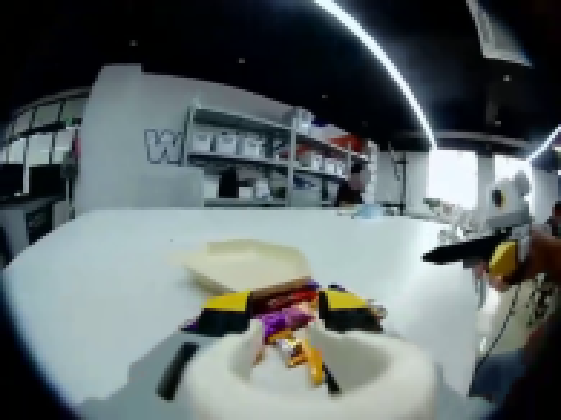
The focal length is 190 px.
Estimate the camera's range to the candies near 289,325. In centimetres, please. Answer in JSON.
{"result_cm": 16.8}
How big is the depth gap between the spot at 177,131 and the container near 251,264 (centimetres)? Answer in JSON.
{"result_cm": 174.4}
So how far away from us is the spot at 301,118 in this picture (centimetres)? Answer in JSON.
{"result_cm": 271.8}
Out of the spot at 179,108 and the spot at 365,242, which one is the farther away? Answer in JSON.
{"result": "spot at 179,108"}
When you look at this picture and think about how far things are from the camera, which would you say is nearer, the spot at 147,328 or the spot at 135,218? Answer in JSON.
{"result": "spot at 147,328"}
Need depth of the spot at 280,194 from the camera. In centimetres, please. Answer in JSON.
{"result_cm": 324.4}
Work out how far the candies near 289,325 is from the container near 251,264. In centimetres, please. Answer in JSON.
{"result_cm": 18.2}
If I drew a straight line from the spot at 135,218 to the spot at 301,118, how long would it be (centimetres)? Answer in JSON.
{"result_cm": 277.3}
